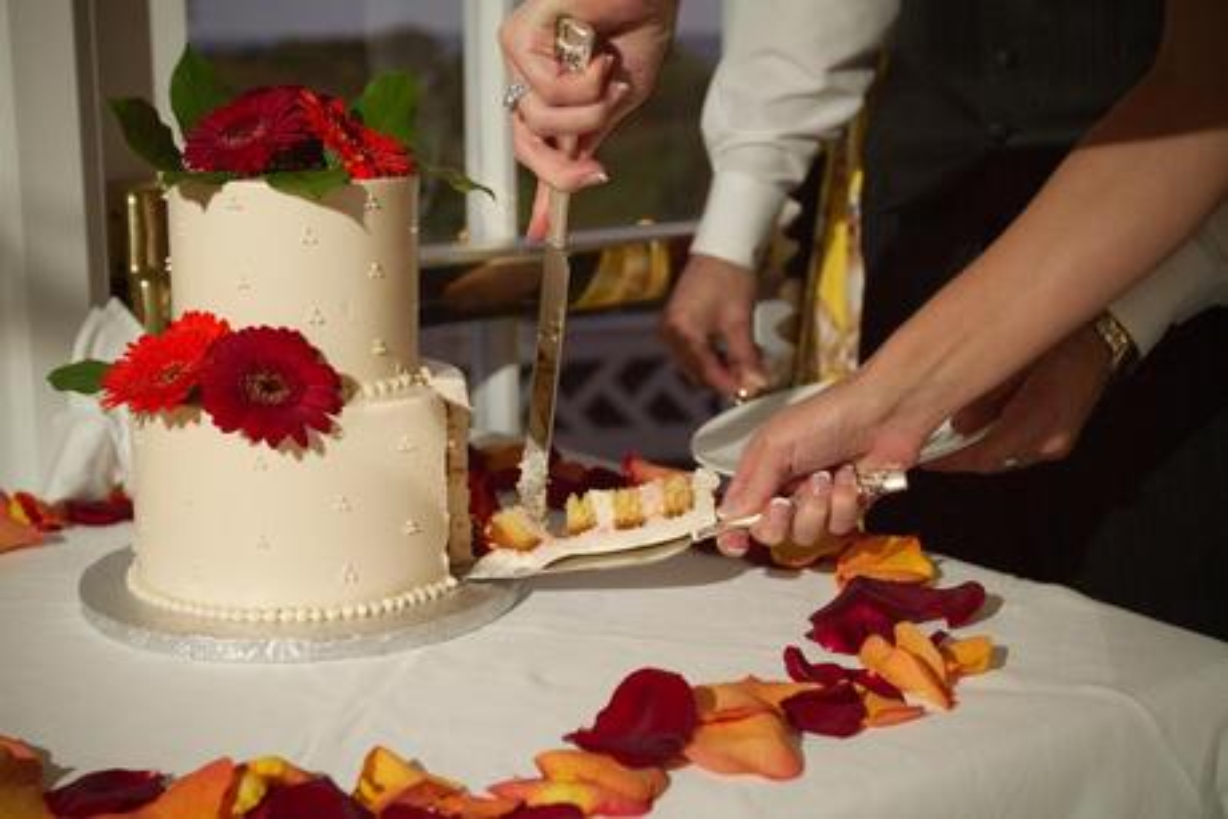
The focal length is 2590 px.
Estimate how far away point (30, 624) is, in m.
1.506
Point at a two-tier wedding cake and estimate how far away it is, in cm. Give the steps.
Pixel: (349, 472)
Edge pixels: (300, 616), (317, 204)
Apparent size = sqrt((317 - 300)^2 + (616 - 204)^2) = 412 px
Physical size: about 23.5 cm
Depth = focal length * physical size / apparent size = 2590 * 23.5 / 412 = 147.7 cm
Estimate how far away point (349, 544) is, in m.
1.474
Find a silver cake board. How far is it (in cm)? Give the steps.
Pixel: (282, 635)
Edge pixels: (89, 619), (501, 614)
Apparent size = sqrt((501 - 89)^2 + (619 - 614)^2) = 412 px
Physical size: about 23.2 cm
Depth = focal length * physical size / apparent size = 2590 * 23.2 / 412 = 145.8 cm
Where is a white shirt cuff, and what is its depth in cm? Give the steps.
Pixel: (737, 218)
Edge pixels: (718, 258), (758, 180)
Apparent size = sqrt((758 - 718)^2 + (258 - 180)^2) = 88 px
Physical size: about 7.0 cm
Depth = focal length * physical size / apparent size = 2590 * 7.0 / 88 = 206.0 cm
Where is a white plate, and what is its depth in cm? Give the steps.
Pixel: (755, 413)
Edge pixels: (696, 432), (988, 429)
Apparent size = sqrt((988 - 696)^2 + (432 - 429)^2) = 292 px
Physical size: about 18.7 cm
Depth = focal length * physical size / apparent size = 2590 * 18.7 / 292 = 165.9 cm
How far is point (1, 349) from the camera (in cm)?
199.9
